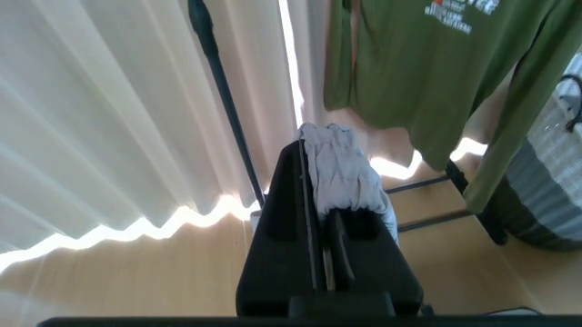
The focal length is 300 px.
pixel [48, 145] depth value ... 788 millimeters.
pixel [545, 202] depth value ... 778 millimeters.
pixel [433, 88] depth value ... 625 millimeters.
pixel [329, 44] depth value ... 723 millimeters.
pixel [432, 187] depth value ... 1107 millimeters.
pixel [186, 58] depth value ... 688 millimeters.
